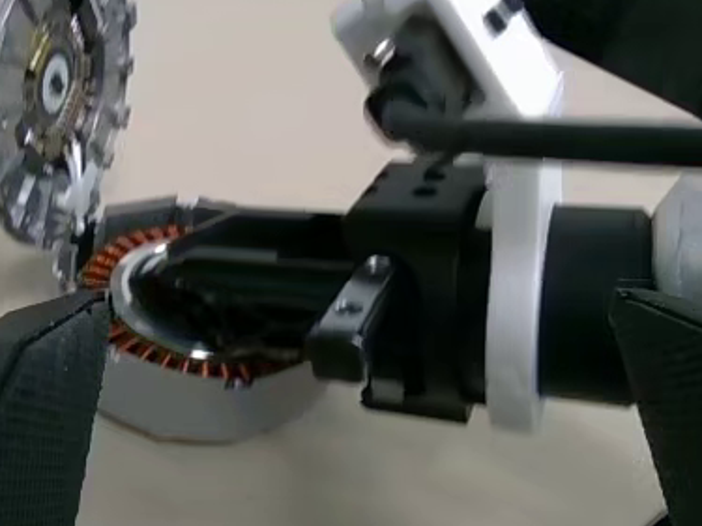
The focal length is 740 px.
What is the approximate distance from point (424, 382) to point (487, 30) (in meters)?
0.080

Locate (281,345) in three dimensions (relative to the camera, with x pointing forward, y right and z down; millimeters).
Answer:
(196, -19, 22)

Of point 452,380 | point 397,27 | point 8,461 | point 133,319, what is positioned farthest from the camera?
point 133,319

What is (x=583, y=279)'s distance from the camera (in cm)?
15.5

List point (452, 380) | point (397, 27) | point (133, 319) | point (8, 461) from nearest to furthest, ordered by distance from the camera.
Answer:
point (8, 461) → point (397, 27) → point (452, 380) → point (133, 319)

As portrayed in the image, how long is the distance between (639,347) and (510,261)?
0.172 ft

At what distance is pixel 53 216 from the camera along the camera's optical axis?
207 mm

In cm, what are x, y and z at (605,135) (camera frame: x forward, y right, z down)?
(9.6, 3.2, -1.6)

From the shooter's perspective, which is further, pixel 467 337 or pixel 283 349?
pixel 283 349

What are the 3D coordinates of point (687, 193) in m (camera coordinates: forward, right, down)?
(0.158, 0.070, -0.015)

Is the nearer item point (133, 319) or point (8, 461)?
point (8, 461)

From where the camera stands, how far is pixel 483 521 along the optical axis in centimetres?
21.6

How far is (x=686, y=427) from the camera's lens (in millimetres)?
87

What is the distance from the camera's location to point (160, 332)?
203mm

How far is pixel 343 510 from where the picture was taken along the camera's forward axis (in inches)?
8.03

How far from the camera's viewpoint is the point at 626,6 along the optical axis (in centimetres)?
90.3

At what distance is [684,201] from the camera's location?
0.511 feet

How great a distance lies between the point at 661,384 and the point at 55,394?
0.073 metres

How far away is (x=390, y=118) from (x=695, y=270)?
72 millimetres

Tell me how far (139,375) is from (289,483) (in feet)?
0.172

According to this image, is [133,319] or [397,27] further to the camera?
[133,319]

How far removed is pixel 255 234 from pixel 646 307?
0.398 ft

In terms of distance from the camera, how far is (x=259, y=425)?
0.688 ft
